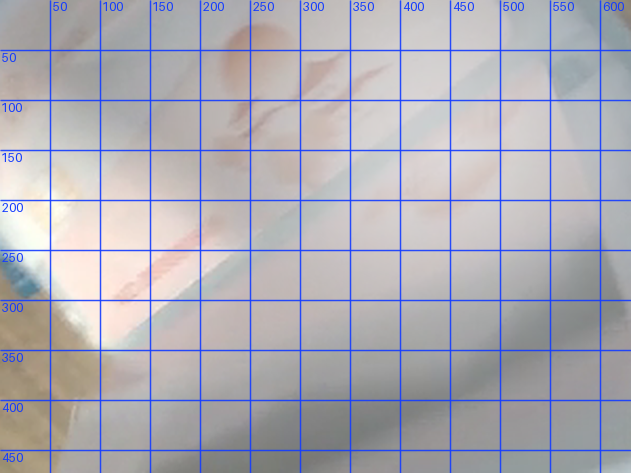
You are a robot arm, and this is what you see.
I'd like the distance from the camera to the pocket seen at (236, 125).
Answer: 5 inches
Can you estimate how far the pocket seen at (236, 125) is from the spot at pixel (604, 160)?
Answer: 2 inches
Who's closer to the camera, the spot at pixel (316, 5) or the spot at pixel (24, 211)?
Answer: the spot at pixel (316, 5)
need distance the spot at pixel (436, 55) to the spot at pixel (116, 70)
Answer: 2 inches
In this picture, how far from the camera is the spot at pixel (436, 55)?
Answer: 4 inches
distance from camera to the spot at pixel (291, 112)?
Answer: 5 inches
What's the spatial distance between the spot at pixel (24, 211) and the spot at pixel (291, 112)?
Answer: 2 inches
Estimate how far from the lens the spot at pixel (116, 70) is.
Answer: 5 inches
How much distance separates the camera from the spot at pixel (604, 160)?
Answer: 4 inches
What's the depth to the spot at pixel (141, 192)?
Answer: 5 inches
